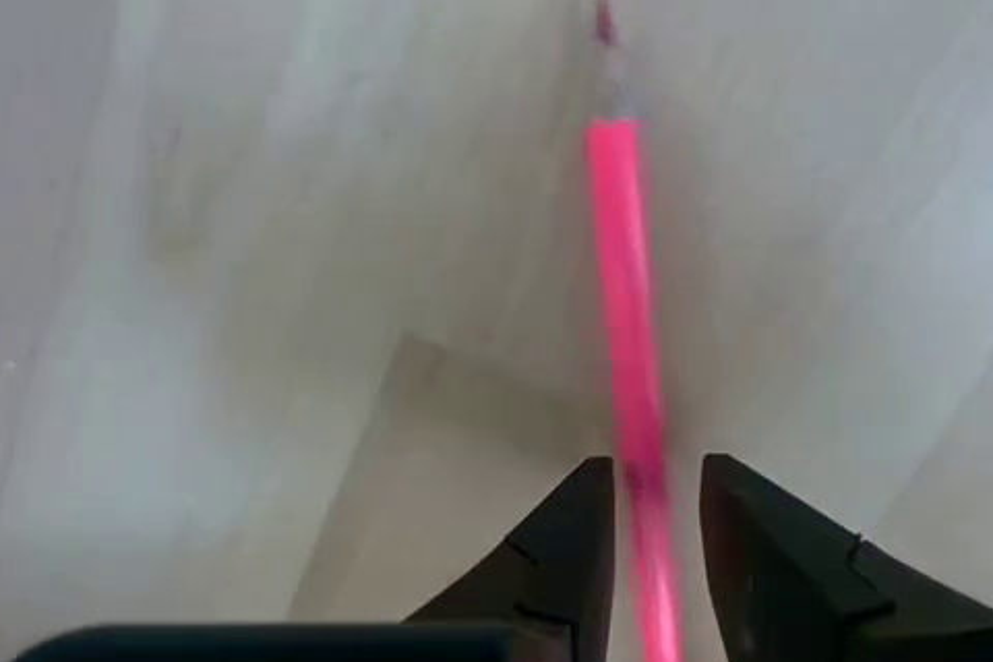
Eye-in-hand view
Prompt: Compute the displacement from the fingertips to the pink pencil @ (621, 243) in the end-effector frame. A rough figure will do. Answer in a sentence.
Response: Head 0 cm left, 4 cm up and 1 cm forward.

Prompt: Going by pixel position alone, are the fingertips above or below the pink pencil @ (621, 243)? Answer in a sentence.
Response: In the image, the fingertips are below the pink pencil @ (621, 243).

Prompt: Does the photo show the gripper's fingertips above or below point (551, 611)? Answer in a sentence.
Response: The gripper's fingertips appear above point (551, 611) in the photo.

